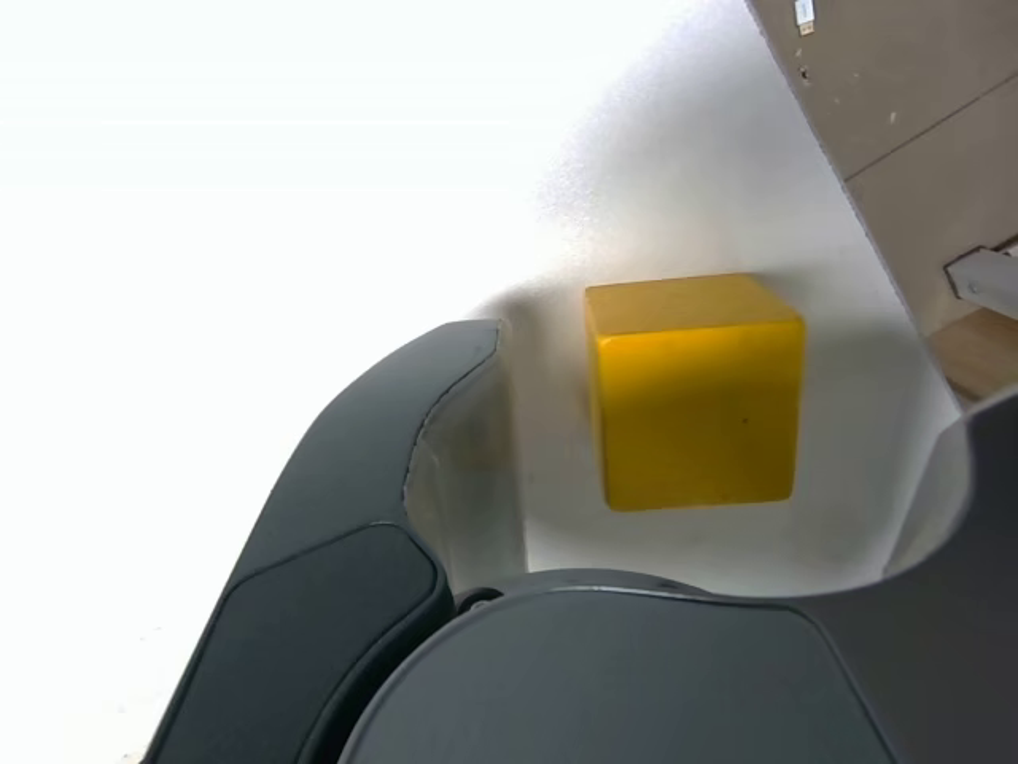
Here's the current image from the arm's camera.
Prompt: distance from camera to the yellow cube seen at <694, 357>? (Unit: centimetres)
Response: approx. 12.0 cm

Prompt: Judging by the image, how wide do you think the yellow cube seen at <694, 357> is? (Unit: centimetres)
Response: approx. 4.1 cm

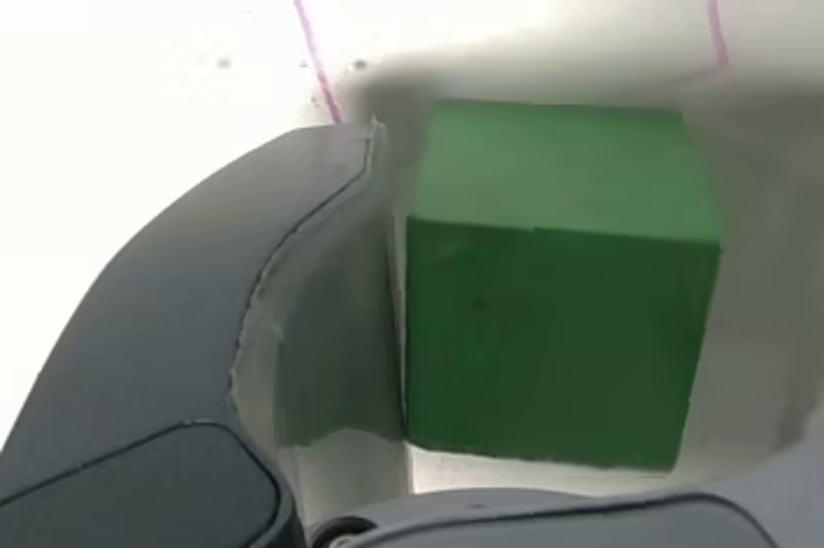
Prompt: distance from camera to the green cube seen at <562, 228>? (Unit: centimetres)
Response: approx. 11.0 cm

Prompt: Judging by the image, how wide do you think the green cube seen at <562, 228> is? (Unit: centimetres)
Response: approx. 3.8 cm

